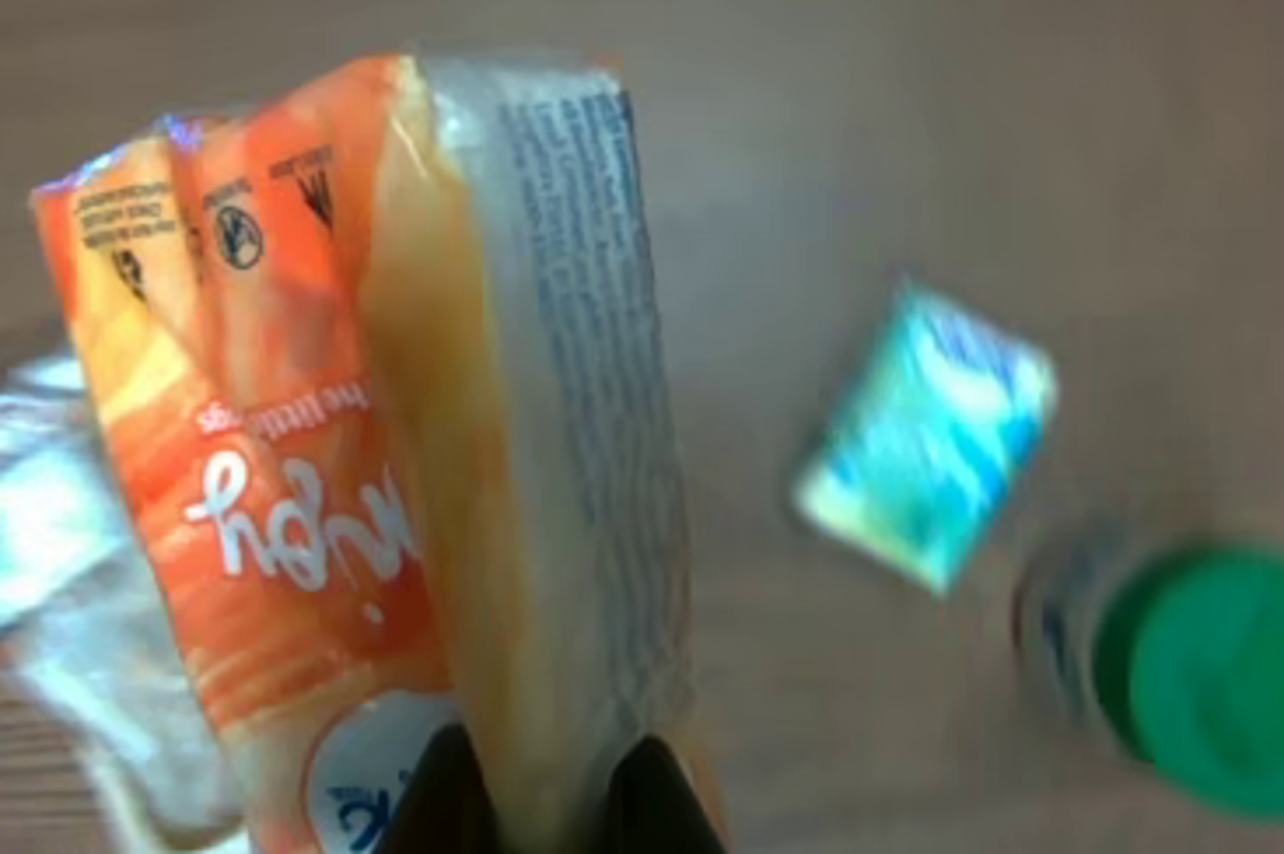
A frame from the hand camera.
(1) How much jaw opening does the teal packet at <939, 418> require? (in cm) Just the number.
Solution: 5.0
(2) Report the longest visible dimension of the teal packet at <939, 418>. (in cm) Just the number.
Solution: 7.4
(3) Camera-to-teal packet at <939, 418> range? (in cm) Just the number.
Solution: 32.9
